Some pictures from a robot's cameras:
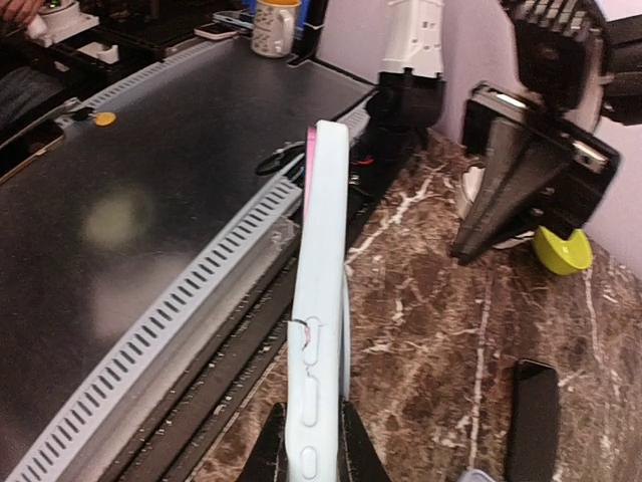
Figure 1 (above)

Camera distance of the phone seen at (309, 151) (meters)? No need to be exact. Roughly 0.11m
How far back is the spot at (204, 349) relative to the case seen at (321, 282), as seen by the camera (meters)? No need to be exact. Roughly 0.21m
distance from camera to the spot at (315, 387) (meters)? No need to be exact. Roughly 0.07m
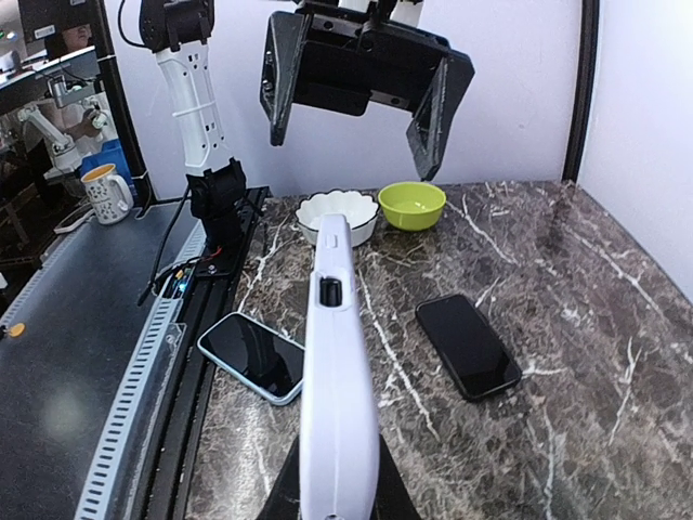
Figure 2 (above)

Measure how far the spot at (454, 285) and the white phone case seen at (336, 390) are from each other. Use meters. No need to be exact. Roughly 0.47m
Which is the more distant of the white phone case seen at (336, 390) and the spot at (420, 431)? The spot at (420, 431)
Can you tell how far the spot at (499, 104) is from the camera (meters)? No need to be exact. Roughly 0.69m
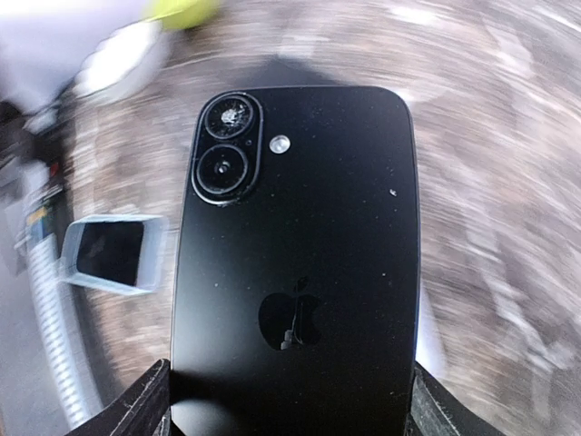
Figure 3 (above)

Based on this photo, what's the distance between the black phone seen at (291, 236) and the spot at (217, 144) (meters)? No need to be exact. Roughly 0.04m
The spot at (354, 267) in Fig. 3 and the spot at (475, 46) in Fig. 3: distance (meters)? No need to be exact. Roughly 0.28m
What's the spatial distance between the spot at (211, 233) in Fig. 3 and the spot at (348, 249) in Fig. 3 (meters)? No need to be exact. Roughly 0.04m
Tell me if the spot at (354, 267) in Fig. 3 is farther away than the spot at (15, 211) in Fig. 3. No
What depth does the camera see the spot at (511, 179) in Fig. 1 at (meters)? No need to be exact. Roughly 0.15m
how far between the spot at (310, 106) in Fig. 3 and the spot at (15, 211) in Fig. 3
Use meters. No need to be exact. Roughly 0.61m
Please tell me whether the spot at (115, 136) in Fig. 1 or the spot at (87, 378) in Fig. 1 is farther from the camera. The spot at (115, 136) in Fig. 1
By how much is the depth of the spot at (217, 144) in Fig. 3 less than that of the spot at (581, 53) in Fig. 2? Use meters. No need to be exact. 0.51m
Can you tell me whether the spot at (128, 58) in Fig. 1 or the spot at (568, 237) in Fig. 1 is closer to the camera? The spot at (568, 237) in Fig. 1
